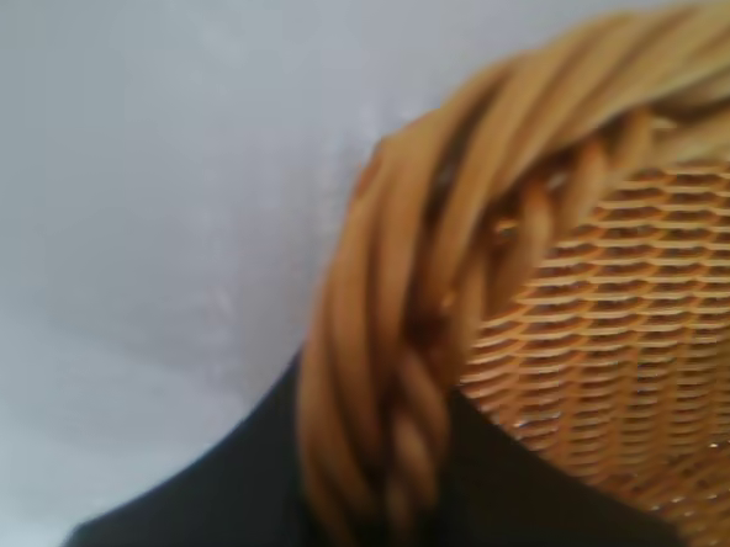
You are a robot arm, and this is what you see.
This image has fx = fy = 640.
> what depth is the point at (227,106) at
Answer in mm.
146 mm.
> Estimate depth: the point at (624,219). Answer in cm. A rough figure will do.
16 cm.
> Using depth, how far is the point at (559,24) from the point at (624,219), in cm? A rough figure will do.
5 cm.
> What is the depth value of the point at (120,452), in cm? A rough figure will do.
17 cm.
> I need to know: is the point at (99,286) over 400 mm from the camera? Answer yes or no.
No.
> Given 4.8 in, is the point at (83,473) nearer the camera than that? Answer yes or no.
No.
